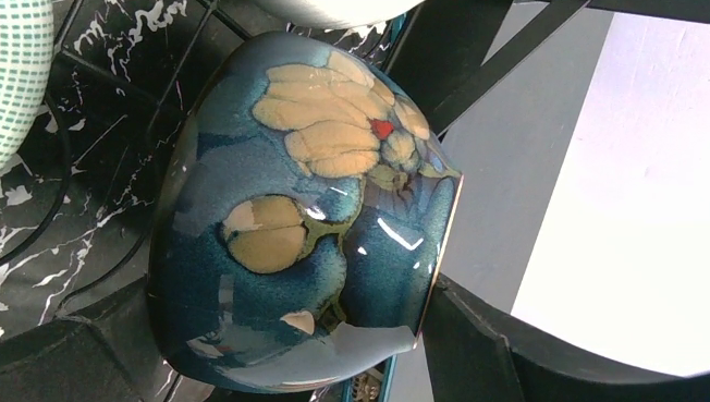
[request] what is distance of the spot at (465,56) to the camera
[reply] about 0.225 meters
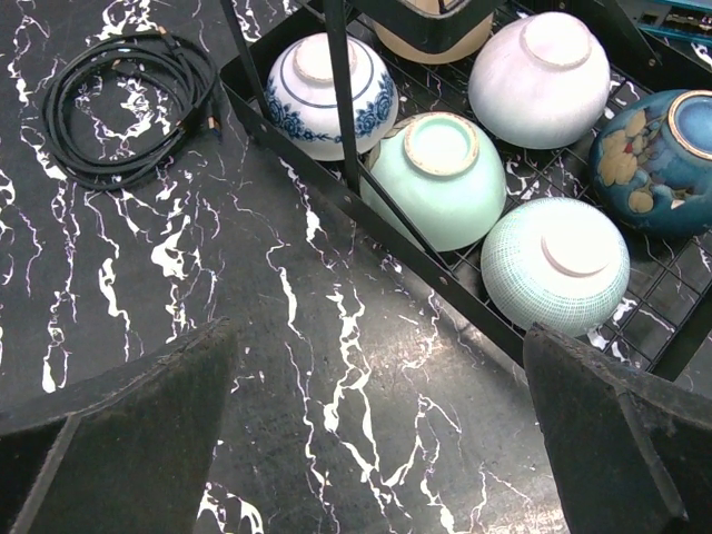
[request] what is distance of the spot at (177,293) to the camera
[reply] about 0.409 meters
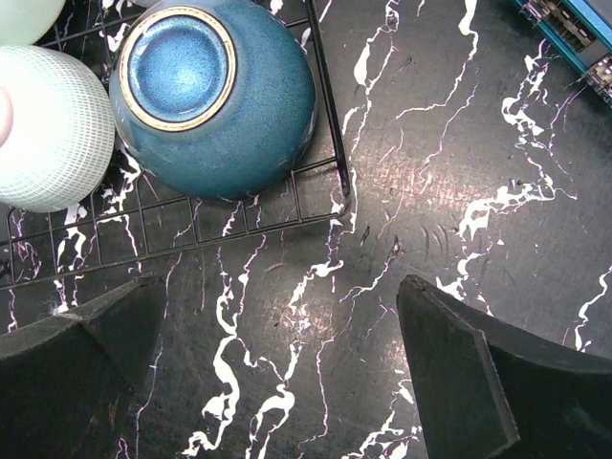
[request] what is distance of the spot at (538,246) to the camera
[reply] about 0.268 meters
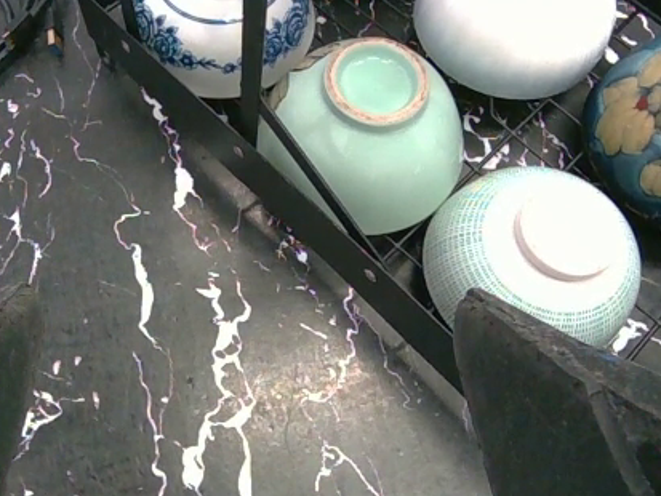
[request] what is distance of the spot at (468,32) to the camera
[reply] about 0.403 meters
